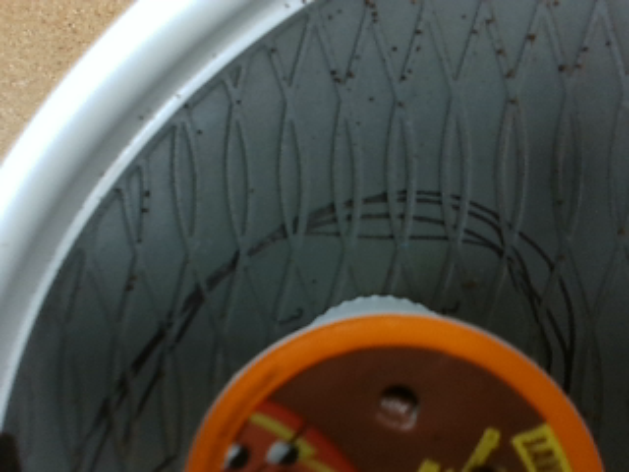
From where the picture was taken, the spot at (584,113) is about 0.108 m away.
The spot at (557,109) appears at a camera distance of 0.108 m.
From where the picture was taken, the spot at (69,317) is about 0.118 m away.
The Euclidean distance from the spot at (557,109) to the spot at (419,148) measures 0.025 m.
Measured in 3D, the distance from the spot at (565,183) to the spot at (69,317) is 0.097 m.
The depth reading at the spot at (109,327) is 0.118 m.
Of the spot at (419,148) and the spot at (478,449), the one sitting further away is the spot at (419,148).
